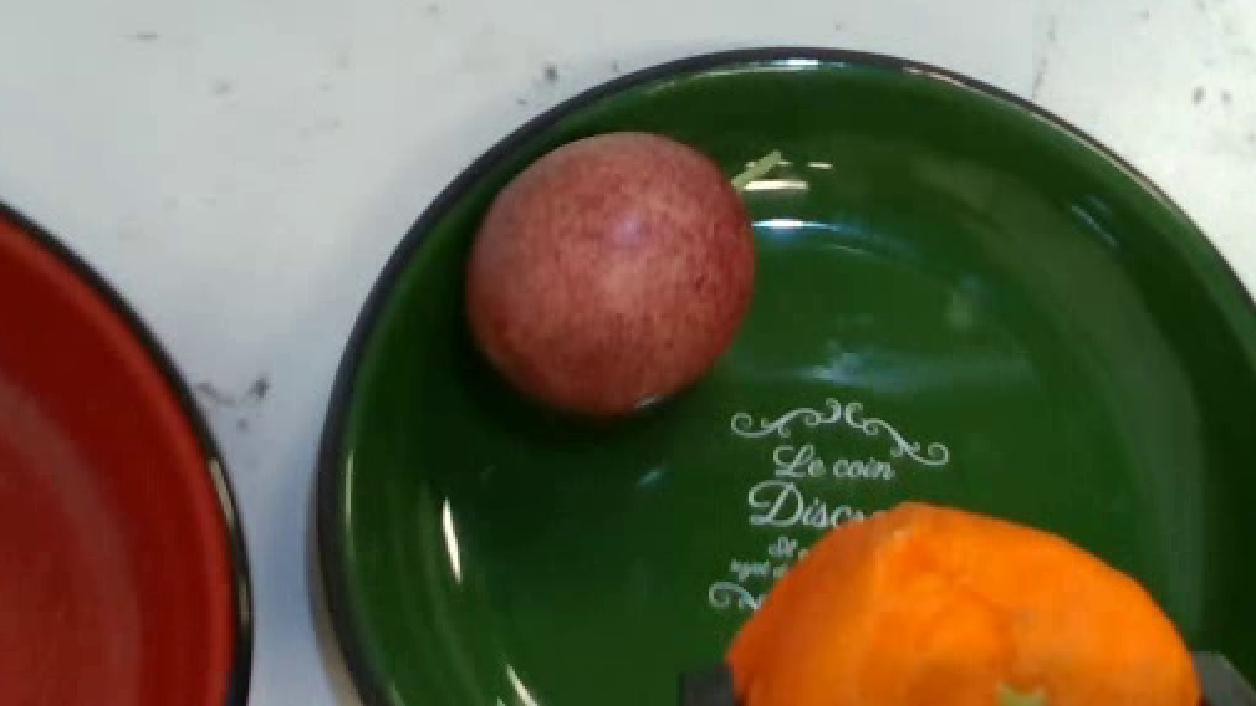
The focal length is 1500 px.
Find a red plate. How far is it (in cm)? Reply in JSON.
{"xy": [3, 625], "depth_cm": 33.0}
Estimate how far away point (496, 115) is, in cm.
39.1
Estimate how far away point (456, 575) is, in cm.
34.2
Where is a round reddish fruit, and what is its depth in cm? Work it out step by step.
Pixel: (613, 272)
Edges: (466, 274), (752, 274)
Span in the image = 752 - 466 = 286 px
Physical span ≈ 6.3 cm
Distance = focal length · physical span / span in the image = 1500 · 6.3 / 286 = 33.0 cm
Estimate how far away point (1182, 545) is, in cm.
36.1
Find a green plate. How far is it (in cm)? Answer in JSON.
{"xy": [553, 597], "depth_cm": 34.6}
